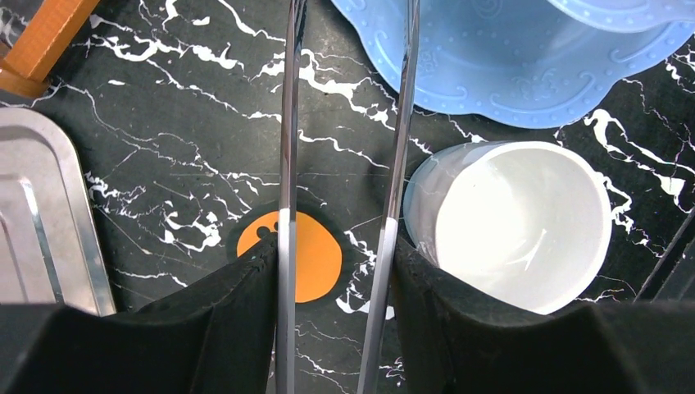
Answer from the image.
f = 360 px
For the silver tray at (52, 263), what's the left/right correction for the gripper?
Options: 20.2cm to the right | 20.2cm to the left
20.2cm to the left
The white mug at (507, 205), left or right of the fingertips, and how much?
Options: 11.6cm to the left | 11.6cm to the right
11.6cm to the right
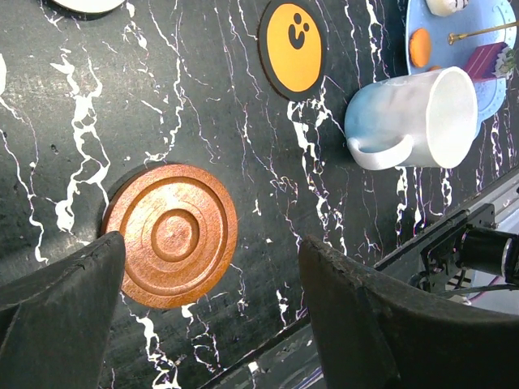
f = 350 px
For the small orange pastry at (421, 42), what's the left/right correction for the gripper?
Options: 23.8cm to the left | 23.8cm to the right
23.8cm to the right
The round brown saucer at (170, 211), left or right of the fingertips, and how much?
Options: 3.1cm to the left | 3.1cm to the right
3.1cm to the left
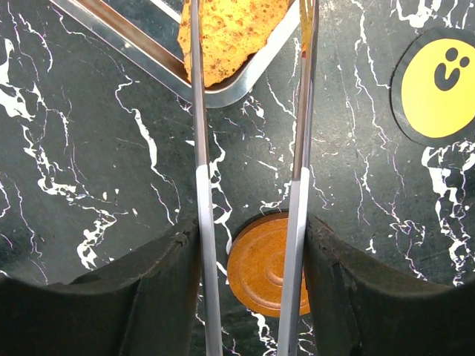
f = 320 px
For the silver tray at (134, 24), what's the left/right correction for the gripper?
Options: 8.5cm to the left | 8.5cm to the right
8.5cm to the left
